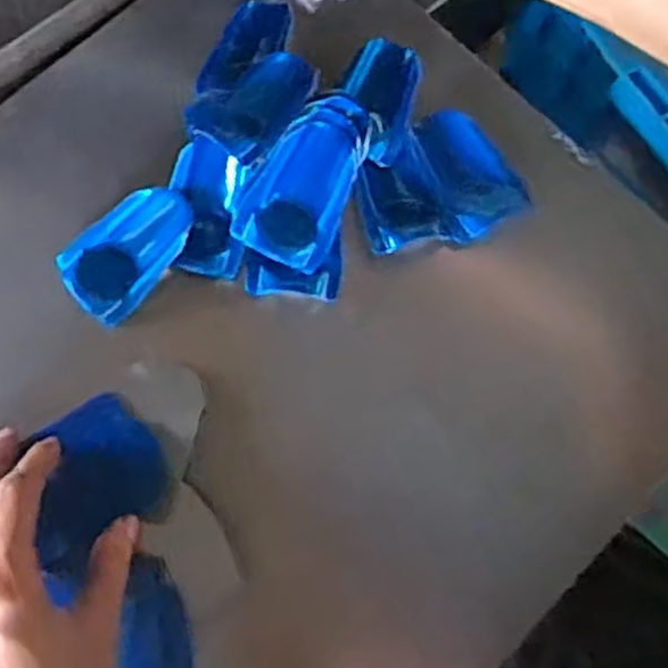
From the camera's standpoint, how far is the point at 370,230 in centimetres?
41.5

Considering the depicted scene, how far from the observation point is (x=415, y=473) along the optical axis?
41.9 centimetres

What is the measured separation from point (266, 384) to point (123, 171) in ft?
0.421

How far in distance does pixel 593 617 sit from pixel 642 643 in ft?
0.088

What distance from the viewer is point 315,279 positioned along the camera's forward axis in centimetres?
40.3

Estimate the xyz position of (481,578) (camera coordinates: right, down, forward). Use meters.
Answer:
(0.064, 0.104, 0.410)

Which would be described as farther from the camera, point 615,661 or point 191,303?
point 615,661

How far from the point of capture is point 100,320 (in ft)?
1.326

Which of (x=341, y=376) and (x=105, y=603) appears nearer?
(x=105, y=603)

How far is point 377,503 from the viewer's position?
416mm

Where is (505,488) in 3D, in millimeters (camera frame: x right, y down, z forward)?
(78, 67, 418)

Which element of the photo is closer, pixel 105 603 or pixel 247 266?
pixel 105 603

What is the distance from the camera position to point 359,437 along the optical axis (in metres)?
0.420

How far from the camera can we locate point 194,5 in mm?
456

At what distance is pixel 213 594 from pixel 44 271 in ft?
0.537

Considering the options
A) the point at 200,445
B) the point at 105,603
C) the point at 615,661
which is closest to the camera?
the point at 105,603

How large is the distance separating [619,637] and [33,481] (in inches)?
13.20

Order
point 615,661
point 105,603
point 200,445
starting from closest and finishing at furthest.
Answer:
1. point 105,603
2. point 200,445
3. point 615,661

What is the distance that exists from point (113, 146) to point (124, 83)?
41 millimetres

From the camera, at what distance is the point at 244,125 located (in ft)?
1.335

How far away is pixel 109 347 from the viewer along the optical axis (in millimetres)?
402

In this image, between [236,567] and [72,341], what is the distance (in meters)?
0.123

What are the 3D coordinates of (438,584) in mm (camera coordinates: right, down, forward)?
(45, 107, 410)
